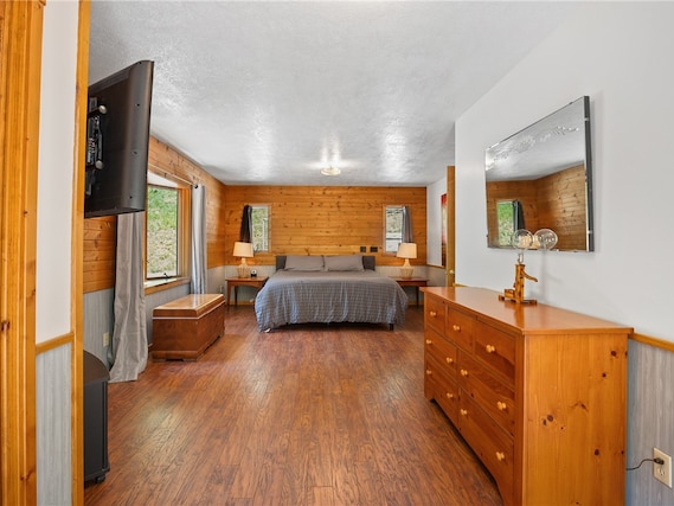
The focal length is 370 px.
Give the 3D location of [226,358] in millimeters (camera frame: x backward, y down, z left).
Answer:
(-3614, 1043, 1092)

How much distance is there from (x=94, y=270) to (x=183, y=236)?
197 cm

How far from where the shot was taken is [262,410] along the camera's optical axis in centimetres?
248

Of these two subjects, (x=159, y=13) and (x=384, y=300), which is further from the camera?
(x=384, y=300)

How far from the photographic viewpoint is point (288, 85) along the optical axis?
101 inches

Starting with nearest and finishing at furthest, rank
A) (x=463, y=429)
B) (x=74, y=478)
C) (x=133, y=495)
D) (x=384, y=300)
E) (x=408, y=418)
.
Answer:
1. (x=74, y=478)
2. (x=133, y=495)
3. (x=463, y=429)
4. (x=408, y=418)
5. (x=384, y=300)

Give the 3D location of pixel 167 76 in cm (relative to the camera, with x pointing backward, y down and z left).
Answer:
(-242, -117, 113)

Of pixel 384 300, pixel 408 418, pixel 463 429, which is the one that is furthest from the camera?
pixel 384 300

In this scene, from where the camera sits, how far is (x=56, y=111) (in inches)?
47.6

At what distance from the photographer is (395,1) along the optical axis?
1686mm

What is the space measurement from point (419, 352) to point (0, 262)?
353 cm

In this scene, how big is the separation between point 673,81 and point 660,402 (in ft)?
3.77

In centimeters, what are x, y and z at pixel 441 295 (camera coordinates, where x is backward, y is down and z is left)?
(-235, 27, -66)

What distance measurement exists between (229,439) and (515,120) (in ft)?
8.49

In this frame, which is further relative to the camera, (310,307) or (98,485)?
(310,307)

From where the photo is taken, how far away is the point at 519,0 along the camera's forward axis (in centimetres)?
169

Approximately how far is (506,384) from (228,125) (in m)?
3.10

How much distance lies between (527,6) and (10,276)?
7.58 ft

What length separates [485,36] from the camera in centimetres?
196

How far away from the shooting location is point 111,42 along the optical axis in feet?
6.51

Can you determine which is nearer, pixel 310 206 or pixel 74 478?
pixel 74 478

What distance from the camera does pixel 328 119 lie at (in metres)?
3.27

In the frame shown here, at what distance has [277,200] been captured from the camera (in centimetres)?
701
